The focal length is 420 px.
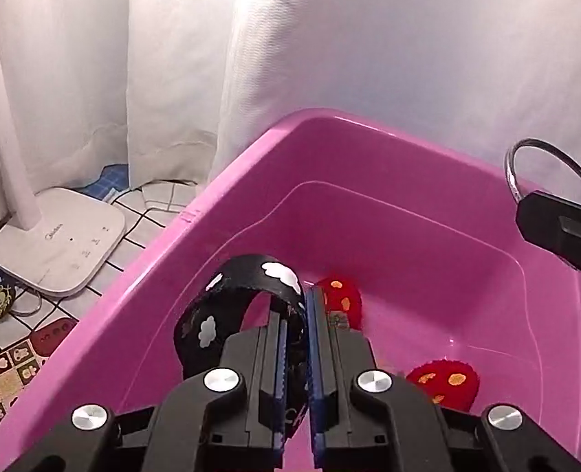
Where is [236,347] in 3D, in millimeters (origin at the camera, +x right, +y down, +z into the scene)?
(-13, 26, 95)

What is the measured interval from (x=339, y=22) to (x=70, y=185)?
37.9cm

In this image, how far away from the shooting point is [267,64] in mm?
268

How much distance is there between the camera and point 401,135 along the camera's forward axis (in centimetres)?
32.2

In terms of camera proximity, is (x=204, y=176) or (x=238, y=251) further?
(x=204, y=176)

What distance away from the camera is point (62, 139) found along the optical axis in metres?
0.43

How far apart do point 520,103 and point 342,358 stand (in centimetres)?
27.5

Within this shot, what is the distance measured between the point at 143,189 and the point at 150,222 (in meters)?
0.06

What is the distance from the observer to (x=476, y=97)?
307 millimetres

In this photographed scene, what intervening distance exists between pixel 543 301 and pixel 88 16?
50.2cm

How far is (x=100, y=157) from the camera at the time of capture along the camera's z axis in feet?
1.65

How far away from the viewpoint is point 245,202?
0.28 m

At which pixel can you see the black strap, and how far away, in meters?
[238,290], 0.124 meters

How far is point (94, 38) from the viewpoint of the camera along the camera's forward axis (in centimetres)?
39.5

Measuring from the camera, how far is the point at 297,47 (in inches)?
10.54

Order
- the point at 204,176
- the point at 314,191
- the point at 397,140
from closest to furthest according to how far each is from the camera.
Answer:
the point at 397,140 < the point at 314,191 < the point at 204,176

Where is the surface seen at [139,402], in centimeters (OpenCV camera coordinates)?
(-8.9, 10.1, 22.8)
